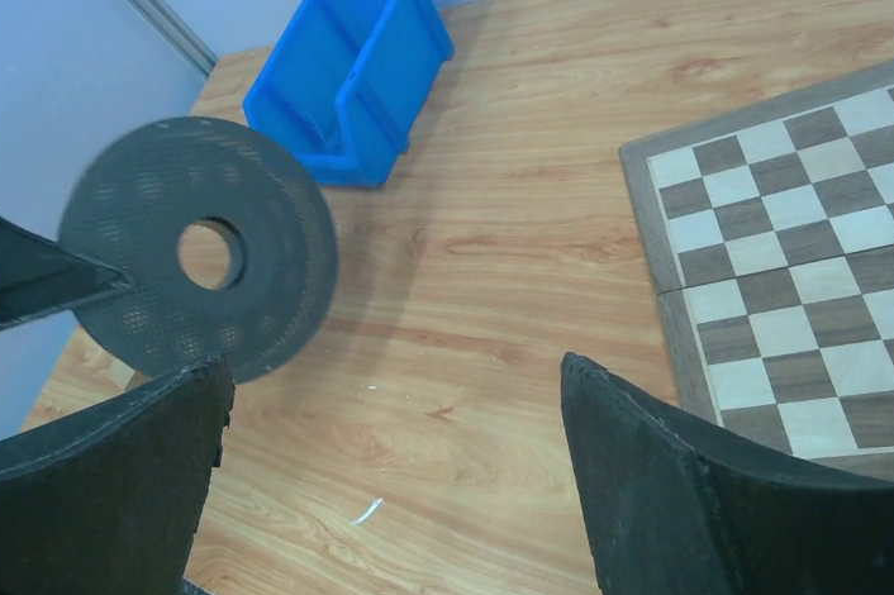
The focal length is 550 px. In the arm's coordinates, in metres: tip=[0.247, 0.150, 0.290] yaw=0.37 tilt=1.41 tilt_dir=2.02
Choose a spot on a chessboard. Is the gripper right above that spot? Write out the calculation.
Chessboard: at (790, 195)
Spot straight below the gripper: (587, 507)
Offset right in the image ≈ 0.172 m
Offset up in the image ≈ 0.187 m
Image right, in the arm's axes = (cos(yaw), sin(yaw)) = (cos(0.37), sin(0.37)) = (0.932, 0.362)
Image up, in the arm's axes = (-sin(yaw), cos(yaw)) = (-0.362, 0.932)
Move = offset right · image right + offset up · image up = 0.172 · (0.932, 0.362) + 0.187 · (-0.362, 0.932) = (0.093, 0.237) m
Target = tip + move = (0.247, 0.150) + (0.093, 0.237) = (0.340, 0.387) m
Distance to move = √(0.093² + 0.237²) = 0.255 m
Lined up (within 0.02 m)? 0.255 ≥ 0.02, so no
